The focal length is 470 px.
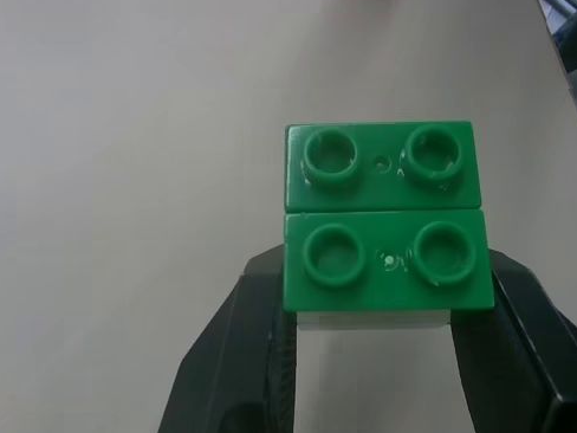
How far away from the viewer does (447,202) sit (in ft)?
0.252

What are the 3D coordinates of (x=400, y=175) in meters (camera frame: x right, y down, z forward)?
(0.019, -0.007, 0.079)

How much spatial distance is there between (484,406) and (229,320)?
0.152 feet

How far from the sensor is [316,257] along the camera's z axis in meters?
0.076

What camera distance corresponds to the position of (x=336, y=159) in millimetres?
84

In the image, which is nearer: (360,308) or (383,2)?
(360,308)

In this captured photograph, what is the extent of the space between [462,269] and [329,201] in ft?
0.080

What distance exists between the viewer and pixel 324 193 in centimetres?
8.0

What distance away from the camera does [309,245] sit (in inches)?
2.93

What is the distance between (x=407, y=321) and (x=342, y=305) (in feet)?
0.058

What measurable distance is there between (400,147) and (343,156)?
0.033 ft

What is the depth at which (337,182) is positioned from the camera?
0.078 metres

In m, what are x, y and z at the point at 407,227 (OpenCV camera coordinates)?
(0.019, 0.002, 0.075)

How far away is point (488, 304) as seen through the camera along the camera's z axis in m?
0.070

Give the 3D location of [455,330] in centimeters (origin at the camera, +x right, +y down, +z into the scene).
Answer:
(3.4, 2.3, 9.3)

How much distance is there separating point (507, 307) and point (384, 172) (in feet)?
0.098

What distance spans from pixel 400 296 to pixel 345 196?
0.062ft

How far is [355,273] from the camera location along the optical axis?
72mm

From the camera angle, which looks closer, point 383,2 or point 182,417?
point 182,417

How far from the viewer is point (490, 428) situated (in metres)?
0.075

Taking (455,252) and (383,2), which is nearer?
(455,252)
